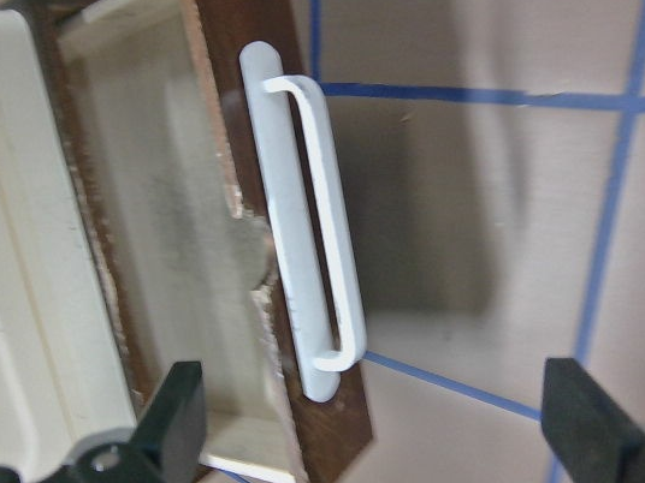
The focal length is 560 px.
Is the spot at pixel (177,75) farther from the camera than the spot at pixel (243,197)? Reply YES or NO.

YES

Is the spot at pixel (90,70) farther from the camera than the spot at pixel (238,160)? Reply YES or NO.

YES

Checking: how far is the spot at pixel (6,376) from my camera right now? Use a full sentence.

The depth of the spot at pixel (6,376) is 326 mm.

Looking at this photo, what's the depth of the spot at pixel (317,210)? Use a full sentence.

The z-distance from the camera to the spot at pixel (317,210) is 315 mm.

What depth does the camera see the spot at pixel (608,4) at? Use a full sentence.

The camera is separated from the spot at pixel (608,4) by 325 mm.

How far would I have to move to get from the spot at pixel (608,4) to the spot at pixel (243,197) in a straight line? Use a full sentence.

A string stretched from the spot at pixel (608,4) to the spot at pixel (243,197) would measure 242 mm.

